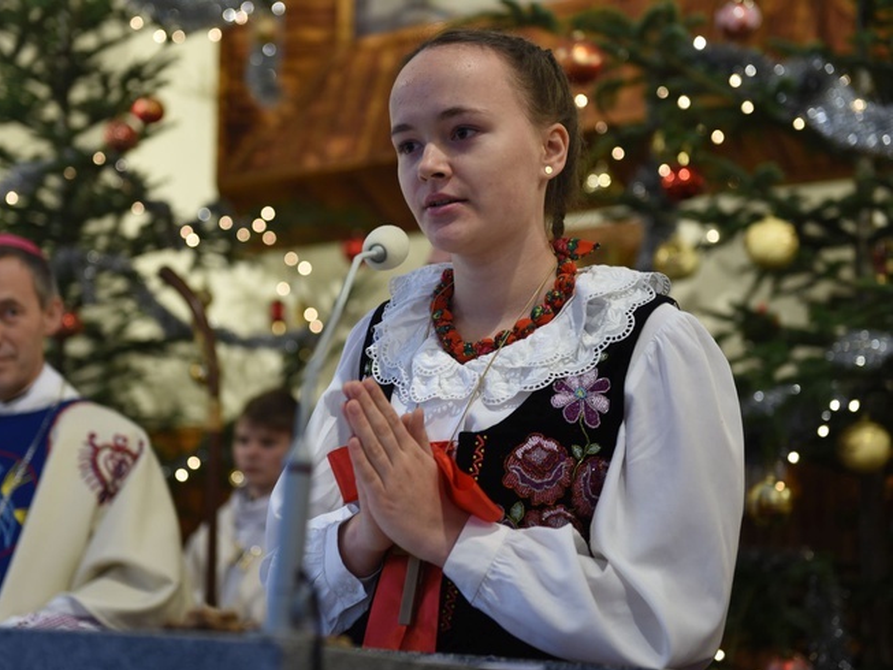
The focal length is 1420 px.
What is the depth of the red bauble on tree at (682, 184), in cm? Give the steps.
Opposite edges: (663, 191), (701, 176)
Real size ≈ 13.6 cm
Apparent size = √((701 − 663)² + (191 − 176)²) = 41 px
Distance from the camera = focal length × real size ÷ apparent size = 1420 × 13.6 ÷ 41 = 471.0 cm
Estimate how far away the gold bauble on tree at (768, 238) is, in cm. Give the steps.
Opposite edges: (744, 242), (799, 242)
Real size ≈ 17.4 cm
Apparent size = 799 − 744 = 55 px
Distance from the camera = focal length × real size ÷ apparent size = 1420 × 17.4 ÷ 55 = 449.2 cm
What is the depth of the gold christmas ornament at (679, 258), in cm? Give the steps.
Opposite edges: (658, 246), (694, 274)
Real size ≈ 15.3 cm
Apparent size = √((694 − 658)² + (274 − 246)²) = 46 px
Distance from the camera = focal length × real size ÷ apparent size = 1420 × 15.3 ÷ 46 = 472.3 cm
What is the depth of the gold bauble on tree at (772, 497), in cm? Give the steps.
Opposite edges: (747, 497), (792, 497)
Real size ≈ 13.5 cm
Apparent size = 792 − 747 = 45 px
Distance from the camera = focal length × real size ÷ apparent size = 1420 × 13.5 ÷ 45 = 426.0 cm
